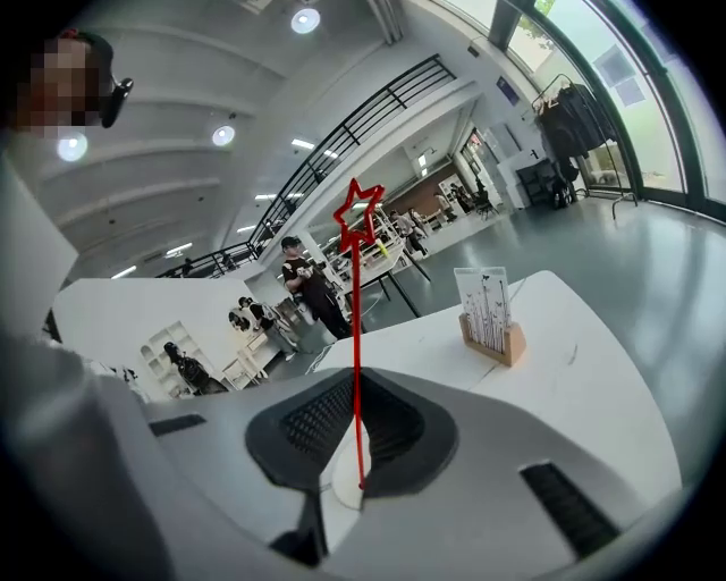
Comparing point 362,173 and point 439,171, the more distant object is point 439,171.
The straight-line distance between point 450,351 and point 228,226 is 29.6 ft.
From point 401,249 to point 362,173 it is 8.7 ft.
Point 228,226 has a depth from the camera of 20.8 ft.
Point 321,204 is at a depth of 13.2 ft.
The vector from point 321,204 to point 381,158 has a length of 5.9 ft.
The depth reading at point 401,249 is 5.9 ft.
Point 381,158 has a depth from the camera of 10.3 ft.
